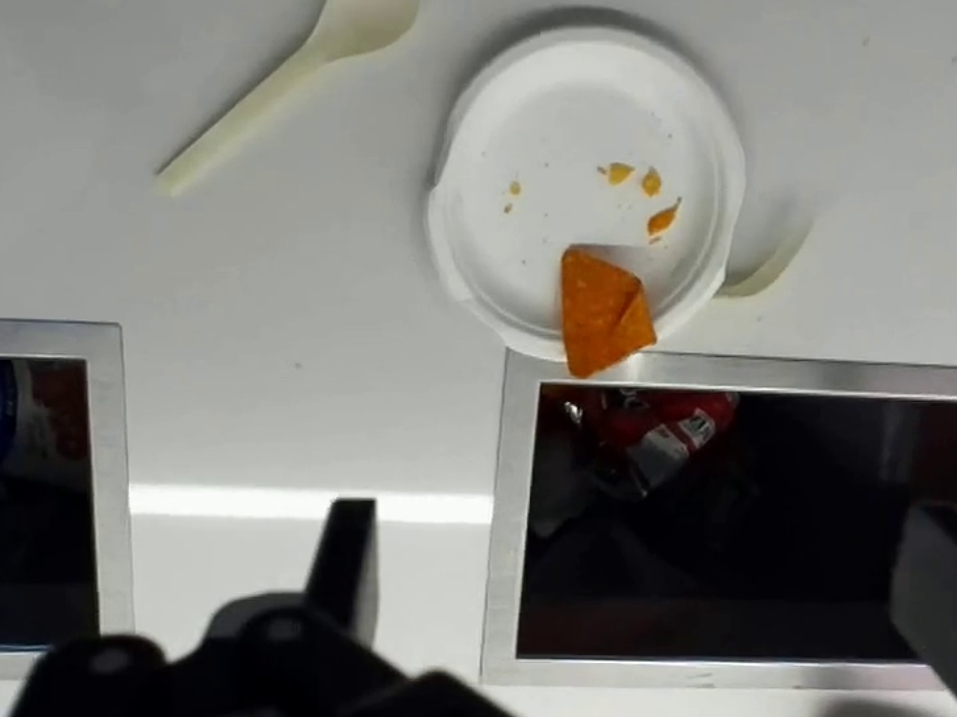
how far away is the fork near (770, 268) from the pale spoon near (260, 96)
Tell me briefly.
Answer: It's about 0.251 meters.
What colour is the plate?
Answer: white
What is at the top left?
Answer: a spoon
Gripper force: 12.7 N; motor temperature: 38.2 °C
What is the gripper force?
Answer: 12.7 N
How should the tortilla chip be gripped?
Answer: very gently, it breaks easily
